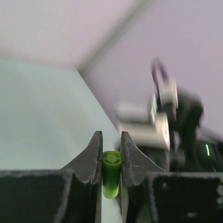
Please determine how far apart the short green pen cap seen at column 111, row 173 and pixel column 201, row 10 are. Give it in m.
0.727 m
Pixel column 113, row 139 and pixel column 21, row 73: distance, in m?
0.375 m
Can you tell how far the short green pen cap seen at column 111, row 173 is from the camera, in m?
0.105 m
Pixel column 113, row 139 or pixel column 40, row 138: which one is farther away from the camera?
pixel column 113, row 139
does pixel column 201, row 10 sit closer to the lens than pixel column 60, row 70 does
yes
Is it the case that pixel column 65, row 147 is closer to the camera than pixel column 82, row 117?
yes
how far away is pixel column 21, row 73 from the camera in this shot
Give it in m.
0.604 m
